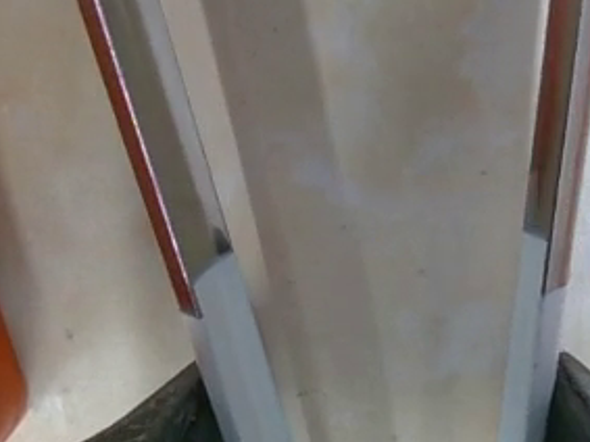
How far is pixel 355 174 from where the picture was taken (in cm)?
14.0

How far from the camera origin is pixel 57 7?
5.37 inches

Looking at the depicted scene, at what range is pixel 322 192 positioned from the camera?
14.1 cm

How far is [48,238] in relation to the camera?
149 mm

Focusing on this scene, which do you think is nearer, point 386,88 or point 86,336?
point 386,88

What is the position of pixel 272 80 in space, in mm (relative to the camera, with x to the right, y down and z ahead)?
(-3, -21, 136)

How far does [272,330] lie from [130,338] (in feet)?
0.08

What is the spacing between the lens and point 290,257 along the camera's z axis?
0.15 meters

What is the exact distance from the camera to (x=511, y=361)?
0.472 ft

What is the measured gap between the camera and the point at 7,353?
0.15 m

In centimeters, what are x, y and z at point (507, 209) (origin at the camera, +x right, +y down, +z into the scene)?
(3.3, -0.2, 13.8)

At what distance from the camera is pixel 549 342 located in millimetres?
144

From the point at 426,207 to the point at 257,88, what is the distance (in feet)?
0.10

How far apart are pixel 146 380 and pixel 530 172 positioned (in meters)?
0.07

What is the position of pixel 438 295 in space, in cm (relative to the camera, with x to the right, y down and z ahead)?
(2.4, 1.2, 14.5)

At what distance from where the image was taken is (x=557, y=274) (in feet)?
0.46

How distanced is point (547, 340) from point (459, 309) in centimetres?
1.5

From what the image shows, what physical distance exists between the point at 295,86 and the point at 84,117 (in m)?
0.03

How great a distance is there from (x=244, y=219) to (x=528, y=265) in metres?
0.05
